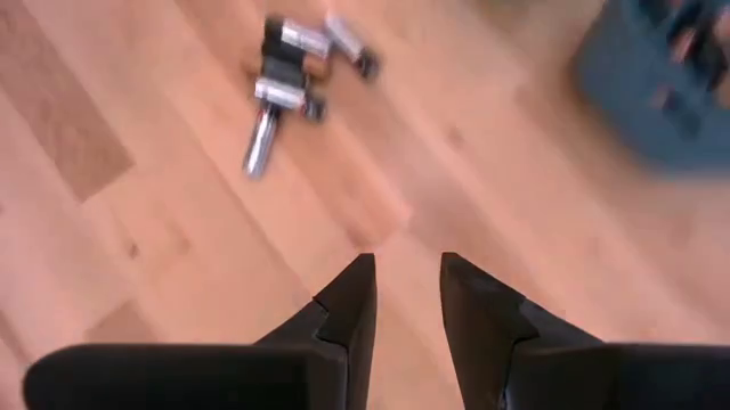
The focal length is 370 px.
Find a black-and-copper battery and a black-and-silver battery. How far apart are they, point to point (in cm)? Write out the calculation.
Black-and-copper battery: at (269, 113), depth ≈ 24.7 cm
Black-and-silver battery: at (290, 97), depth ≈ 24.6 cm
Difference in the image plane ≈ 1.7 cm
Depth difference = 24.7 - 24.6 = 0.1 cm
Distance = √(difference in the image plane² + depth difference²) = √(1.7² + 0.1²) = 1.7 cm
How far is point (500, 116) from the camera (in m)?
0.257
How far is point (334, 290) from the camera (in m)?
0.080
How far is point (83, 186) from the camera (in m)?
0.252
